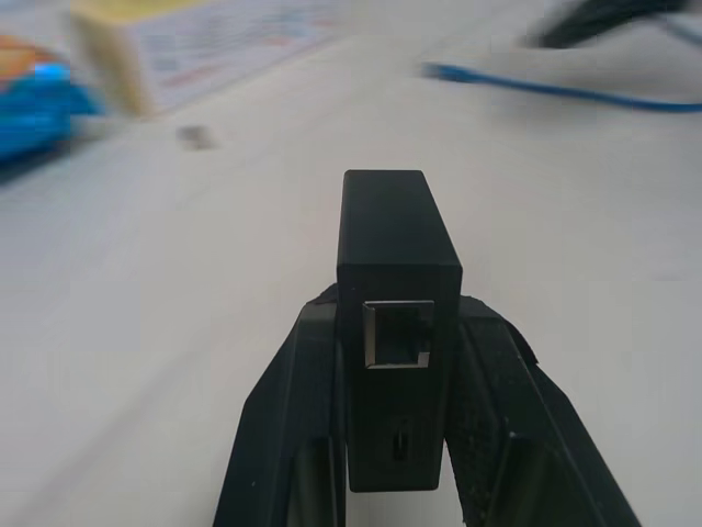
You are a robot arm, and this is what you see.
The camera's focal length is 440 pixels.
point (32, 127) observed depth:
239 millimeters
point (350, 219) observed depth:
83 millimeters
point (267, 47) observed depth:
341 millimeters
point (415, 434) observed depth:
78 millimeters
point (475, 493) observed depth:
67 millimeters
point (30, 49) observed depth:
243 millimeters
